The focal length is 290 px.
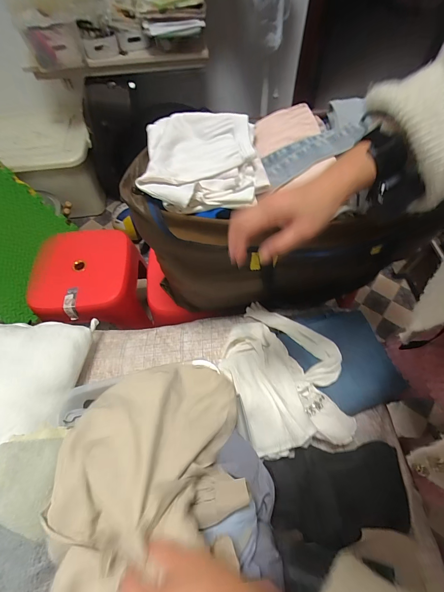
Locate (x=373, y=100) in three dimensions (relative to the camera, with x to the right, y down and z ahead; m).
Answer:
(0.171, -0.220, 0.325)

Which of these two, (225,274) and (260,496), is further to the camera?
(225,274)

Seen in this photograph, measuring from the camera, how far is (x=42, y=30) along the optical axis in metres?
1.022

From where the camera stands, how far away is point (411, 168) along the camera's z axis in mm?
327

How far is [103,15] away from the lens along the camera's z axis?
1.100m

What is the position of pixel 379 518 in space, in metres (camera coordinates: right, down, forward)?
(0.296, 0.418, 0.542)

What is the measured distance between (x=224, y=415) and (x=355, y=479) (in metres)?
0.312

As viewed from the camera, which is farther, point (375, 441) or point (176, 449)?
point (375, 441)

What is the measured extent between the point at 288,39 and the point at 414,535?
169.8 cm

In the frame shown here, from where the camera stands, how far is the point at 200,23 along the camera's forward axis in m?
1.109

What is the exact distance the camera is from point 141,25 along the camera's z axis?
1.099 meters

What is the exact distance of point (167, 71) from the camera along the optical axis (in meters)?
1.205

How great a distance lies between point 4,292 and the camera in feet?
3.193

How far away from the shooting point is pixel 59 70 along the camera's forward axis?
1130 mm

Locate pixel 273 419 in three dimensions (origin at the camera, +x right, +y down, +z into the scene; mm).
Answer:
(108, 258, 606)

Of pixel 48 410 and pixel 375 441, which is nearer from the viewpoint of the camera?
pixel 48 410

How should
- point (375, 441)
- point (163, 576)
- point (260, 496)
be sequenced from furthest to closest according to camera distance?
point (375, 441)
point (260, 496)
point (163, 576)

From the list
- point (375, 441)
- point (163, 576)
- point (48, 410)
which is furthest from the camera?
point (375, 441)

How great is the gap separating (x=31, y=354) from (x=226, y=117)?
1.990ft

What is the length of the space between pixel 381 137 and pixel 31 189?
116.8 cm

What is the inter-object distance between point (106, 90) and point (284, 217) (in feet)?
4.413

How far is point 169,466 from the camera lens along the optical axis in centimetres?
38.7

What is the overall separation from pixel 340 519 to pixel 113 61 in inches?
64.47
